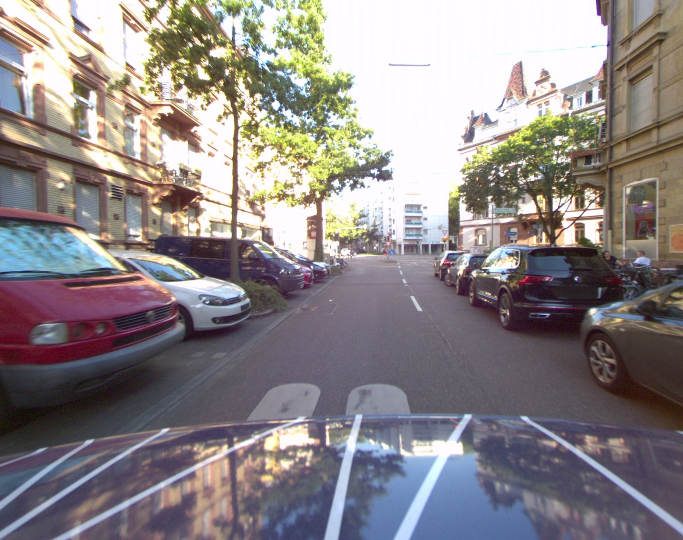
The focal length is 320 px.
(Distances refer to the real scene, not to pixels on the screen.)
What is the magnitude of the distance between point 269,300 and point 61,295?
531 cm

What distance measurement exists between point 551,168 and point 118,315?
3082cm

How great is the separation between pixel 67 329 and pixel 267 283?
7518 mm

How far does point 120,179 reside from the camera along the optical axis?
45.4 feet

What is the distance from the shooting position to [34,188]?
34.9ft

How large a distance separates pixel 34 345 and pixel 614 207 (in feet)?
53.4

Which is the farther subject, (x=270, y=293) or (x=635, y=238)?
(x=635, y=238)

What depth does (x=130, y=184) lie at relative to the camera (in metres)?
14.4

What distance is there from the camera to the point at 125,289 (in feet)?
12.9

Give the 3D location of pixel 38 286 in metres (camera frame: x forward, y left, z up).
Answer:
(3.17, 2.78, -0.14)

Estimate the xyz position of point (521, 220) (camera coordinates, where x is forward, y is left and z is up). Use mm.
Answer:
(36153, -21249, 5861)

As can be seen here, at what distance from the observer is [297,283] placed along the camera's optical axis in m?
10.3

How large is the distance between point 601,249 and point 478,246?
35.4 metres

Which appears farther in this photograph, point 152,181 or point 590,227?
point 590,227

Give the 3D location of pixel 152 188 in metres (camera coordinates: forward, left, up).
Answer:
(15.61, 8.85, 3.89)

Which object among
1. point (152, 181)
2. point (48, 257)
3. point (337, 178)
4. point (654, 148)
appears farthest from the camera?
point (337, 178)

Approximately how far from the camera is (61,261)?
3.69 metres

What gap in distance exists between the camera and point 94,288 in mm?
3664

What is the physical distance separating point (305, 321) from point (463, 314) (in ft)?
13.3

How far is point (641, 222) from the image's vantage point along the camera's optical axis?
11.5 m

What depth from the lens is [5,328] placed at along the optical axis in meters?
2.64

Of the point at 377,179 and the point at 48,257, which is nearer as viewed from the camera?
the point at 48,257

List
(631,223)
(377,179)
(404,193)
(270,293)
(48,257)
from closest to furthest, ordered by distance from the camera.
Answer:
(48,257) → (270,293) → (631,223) → (377,179) → (404,193)
